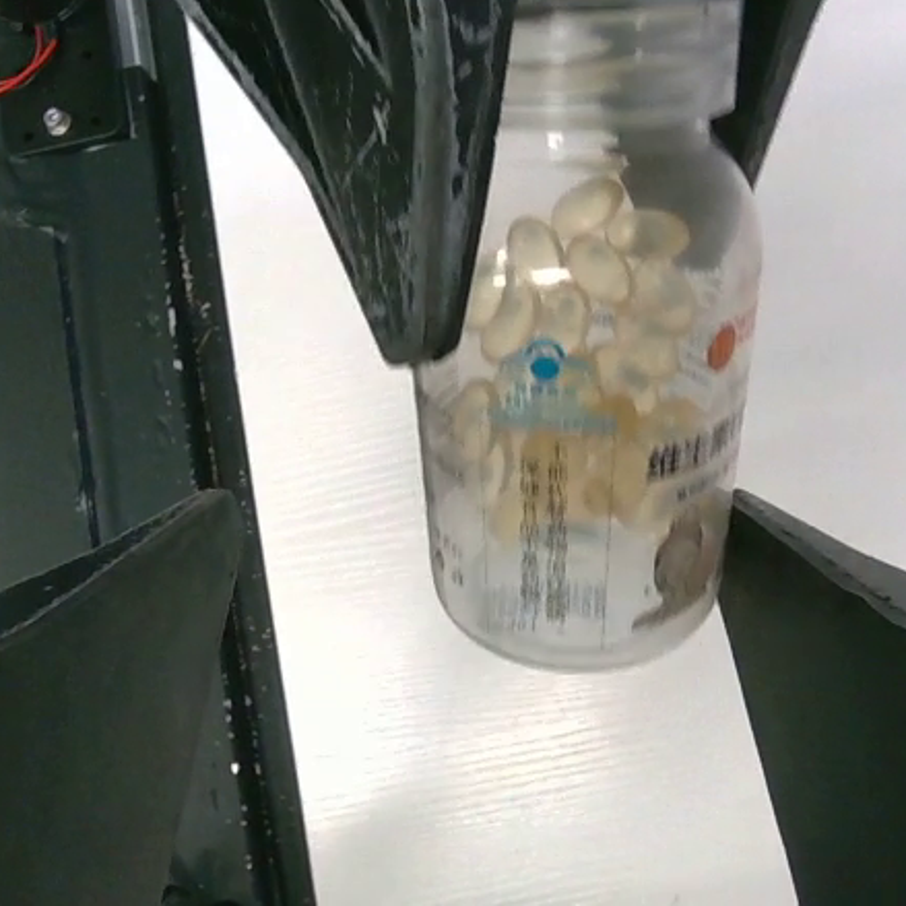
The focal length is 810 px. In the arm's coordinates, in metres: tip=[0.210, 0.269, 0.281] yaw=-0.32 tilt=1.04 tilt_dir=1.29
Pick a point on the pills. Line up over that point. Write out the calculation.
Pills: pixel (572, 267)
Spot straight below the gripper: (471, 506)
Error right in the picture ≈ 0.016 m
Error up in the picture ≈ 0.027 m
Picture right, in the arm's axes = (cos(yaw), sin(yaw)) = (cos(-0.32), sin(-0.32)) = (0.949, -0.315)
Picture up, in the arm's axes = (-sin(yaw), cos(yaw)) = (0.315, 0.949)
Move = error right × picture right + error up × picture up = 0.016 × (0.949, -0.315) + 0.027 × (0.315, 0.949) = (0.024, 0.021) m
Goal = tip + move = (0.210, 0.269) + (0.024, 0.021) = (0.234, 0.290) m
Distance to move = √(0.024² + 0.021²) = 0.032 m
Lined up already (within 0.02 m)? 0.032 ≥ 0.02, so no
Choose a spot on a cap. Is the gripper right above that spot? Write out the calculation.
Cap: pixel (634, 29)
Spot straight below the gripper: (471, 506)
Error right in the picture ≈ 0.023 m
Error up in the picture ≈ 0.050 m
Picture right, in the arm's axes = (cos(yaw), sin(yaw)) = (cos(-0.32), sin(-0.32)) = (0.949, -0.315)
Picture up, in the arm's axes = (-sin(yaw), cos(yaw)) = (0.315, 0.949)
Move = error right × picture right + error up × picture up = 0.023 × (0.949, -0.315) + 0.050 × (0.315, 0.949) = (0.038, 0.040) m
Goal = tip + move = (0.210, 0.269) + (0.038, 0.040) = (0.248, 0.309) m
Distance to move = √(0.038² + 0.040²) = 0.055 m
Lined up (within 0.02 m)? 0.055 ≥ 0.02, so no
